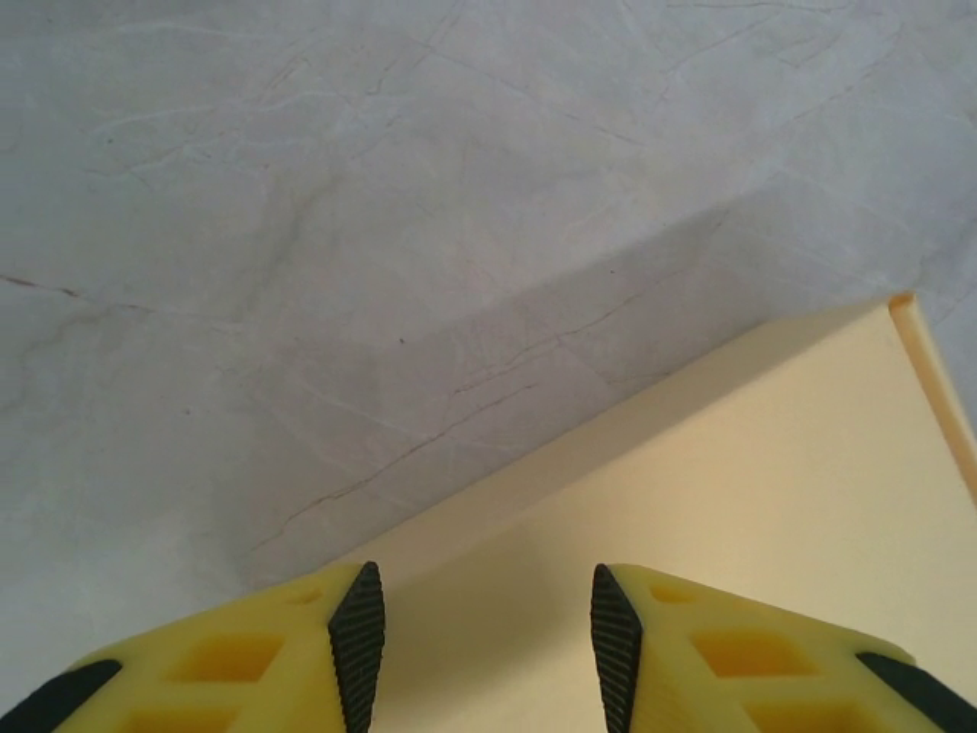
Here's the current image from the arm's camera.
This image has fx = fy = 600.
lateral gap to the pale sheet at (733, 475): right: 4.6 cm
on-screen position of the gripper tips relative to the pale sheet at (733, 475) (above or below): below
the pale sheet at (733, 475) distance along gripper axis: 2.1 cm
